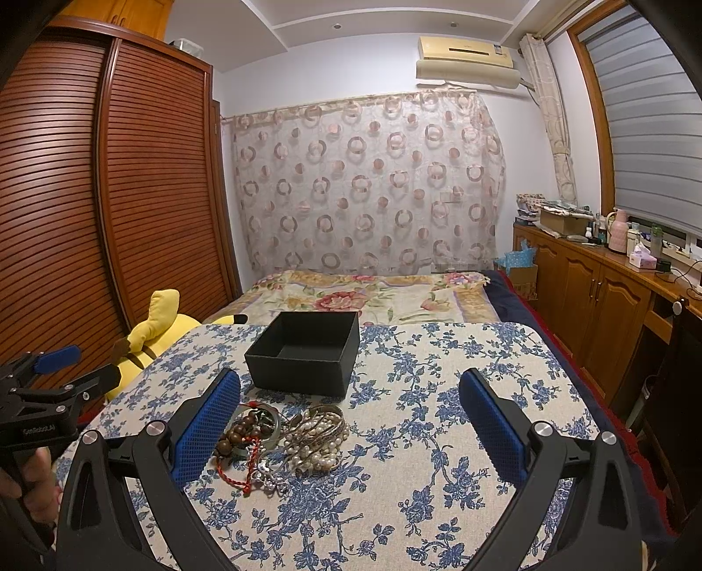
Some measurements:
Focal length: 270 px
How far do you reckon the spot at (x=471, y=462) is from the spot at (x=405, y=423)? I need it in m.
Roughly 0.088 m in a straight line.
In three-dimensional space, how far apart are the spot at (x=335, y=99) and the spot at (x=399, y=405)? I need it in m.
approx 2.325 m
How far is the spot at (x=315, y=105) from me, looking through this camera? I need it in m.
1.846 m.
